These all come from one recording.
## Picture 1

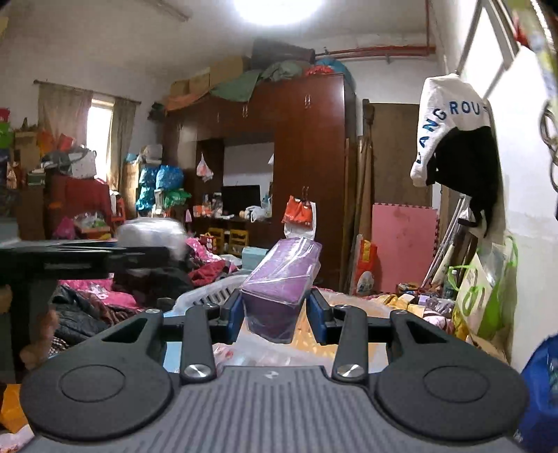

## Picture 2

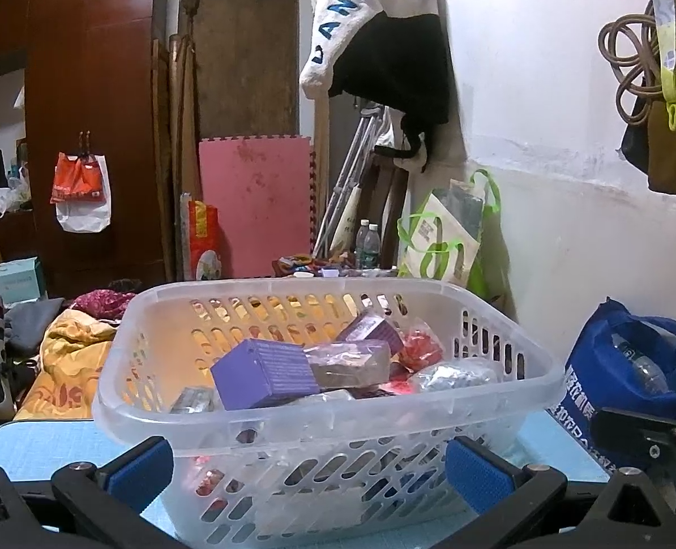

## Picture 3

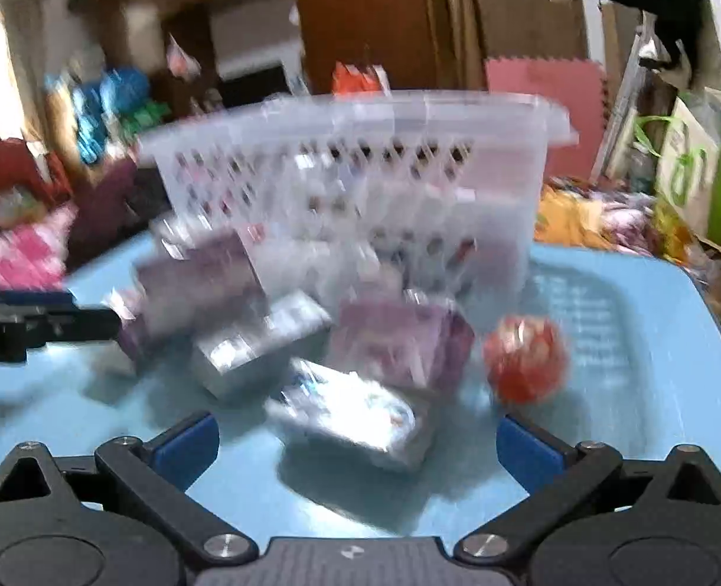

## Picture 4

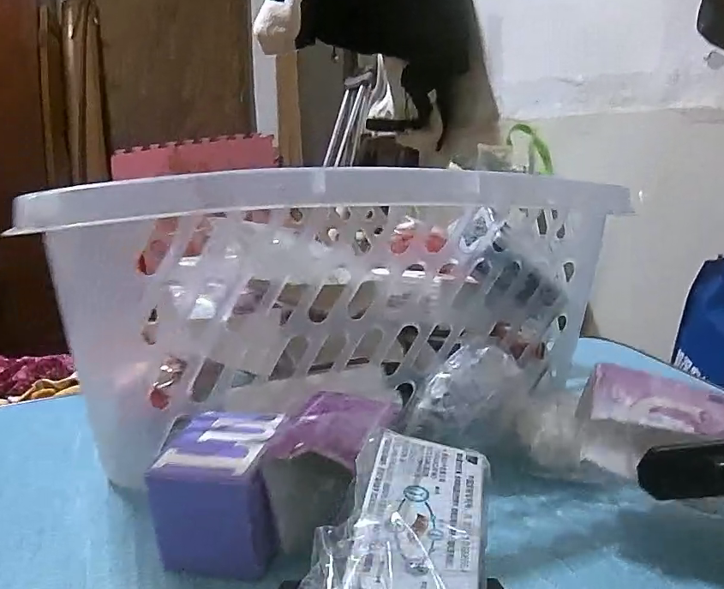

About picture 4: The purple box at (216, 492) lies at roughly 0.19 m from the camera.
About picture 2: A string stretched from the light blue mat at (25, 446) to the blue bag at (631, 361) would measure 0.87 m.
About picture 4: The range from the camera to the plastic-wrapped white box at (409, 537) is 0.14 m.
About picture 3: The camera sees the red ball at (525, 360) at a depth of 0.18 m.
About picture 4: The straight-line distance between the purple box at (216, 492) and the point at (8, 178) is 2.35 m.
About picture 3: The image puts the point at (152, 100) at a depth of 2.91 m.
